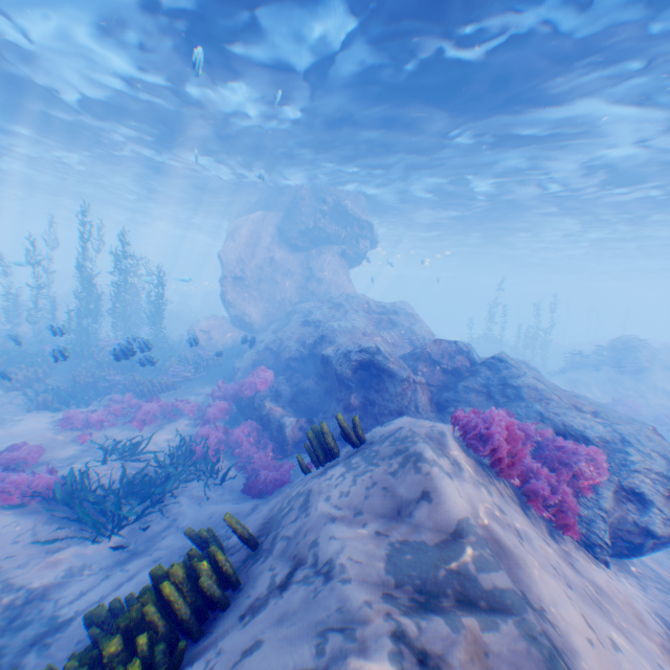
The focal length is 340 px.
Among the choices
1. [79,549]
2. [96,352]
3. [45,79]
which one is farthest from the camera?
[96,352]

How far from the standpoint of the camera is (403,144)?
52.2ft

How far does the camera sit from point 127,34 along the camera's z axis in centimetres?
1048

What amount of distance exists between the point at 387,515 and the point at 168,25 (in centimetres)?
1399

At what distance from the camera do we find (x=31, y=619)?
15.9ft

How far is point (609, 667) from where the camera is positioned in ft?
9.33

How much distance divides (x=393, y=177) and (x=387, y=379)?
15.2m

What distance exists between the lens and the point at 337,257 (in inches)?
934

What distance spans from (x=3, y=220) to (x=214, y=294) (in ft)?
148

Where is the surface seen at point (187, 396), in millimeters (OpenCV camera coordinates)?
(-6095, 2538, 13883)

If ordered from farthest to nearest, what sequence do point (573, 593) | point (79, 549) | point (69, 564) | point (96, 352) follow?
point (96, 352) > point (79, 549) > point (69, 564) > point (573, 593)

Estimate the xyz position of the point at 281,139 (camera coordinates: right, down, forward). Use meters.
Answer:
(-2.68, -9.71, 16.66)

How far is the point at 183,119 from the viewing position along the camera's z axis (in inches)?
616

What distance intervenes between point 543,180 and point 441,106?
9.41 m

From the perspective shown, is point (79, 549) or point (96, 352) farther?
point (96, 352)

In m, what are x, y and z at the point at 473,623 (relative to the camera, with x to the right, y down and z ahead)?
(1.02, 2.13, 2.47)

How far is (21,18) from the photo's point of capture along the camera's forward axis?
33.7ft

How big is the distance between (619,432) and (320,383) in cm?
814

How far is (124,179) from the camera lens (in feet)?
86.1

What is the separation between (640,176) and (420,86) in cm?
1326

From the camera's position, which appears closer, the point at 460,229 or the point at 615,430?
the point at 615,430

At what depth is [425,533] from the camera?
350 cm

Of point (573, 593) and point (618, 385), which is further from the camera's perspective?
point (618, 385)
